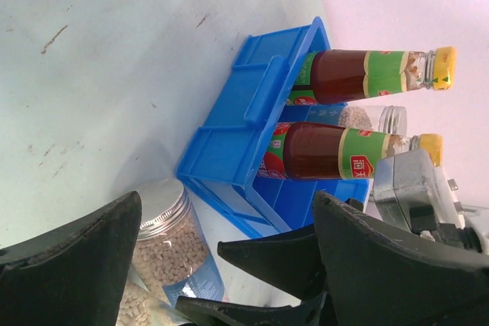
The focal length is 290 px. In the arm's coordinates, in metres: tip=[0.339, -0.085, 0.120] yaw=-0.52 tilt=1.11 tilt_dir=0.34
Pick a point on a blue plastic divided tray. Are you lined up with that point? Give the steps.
Blue plastic divided tray: pixel (264, 204)
Going straight down, the gripper lands at: (107, 176)
Offset right in the picture ≈ 0.085 m
Offset up in the picture ≈ -0.026 m
Picture right, in the arm's axes = (cos(yaw), sin(yaw)) = (cos(-0.52), sin(-0.52)) = (0.868, -0.497)
Picture up, in the arm's axes = (-sin(yaw), cos(yaw)) = (0.497, 0.868)
Move = offset right × picture right + offset up × picture up = 0.085 × (0.868, -0.497) + (-0.026) × (0.497, 0.868) = (0.061, -0.065) m
Goal = tip + move = (0.339, -0.085) + (0.061, -0.065) = (0.400, -0.150) m
Length of the move = √(0.061² + (-0.065)²) = 0.089 m
Lined up (within 0.02 m)? 0.089 ≥ 0.02, so no
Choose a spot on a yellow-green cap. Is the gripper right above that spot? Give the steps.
Yellow-green cap: pixel (444, 60)
Going straight down, the gripper lands at: (107, 176)
Offset right in the picture ≈ 0.169 m
Offset up in the picture ≈ 0.085 m
Picture right, in the arm's axes = (cos(yaw), sin(yaw)) = (cos(-0.52), sin(-0.52)) = (0.868, -0.497)
Picture up, in the arm's axes = (-sin(yaw), cos(yaw)) = (0.497, 0.868)
Move = offset right × picture right + offset up × picture up = 0.169 × (0.868, -0.497) + 0.085 × (0.497, 0.868) = (0.189, -0.010) m
Goal = tip + move = (0.339, -0.085) + (0.189, -0.010) = (0.528, -0.095) m
Length of the move = √(0.189² + (-0.010)²) = 0.189 m
Lined up (within 0.02 m)? 0.189 ≥ 0.02, so no
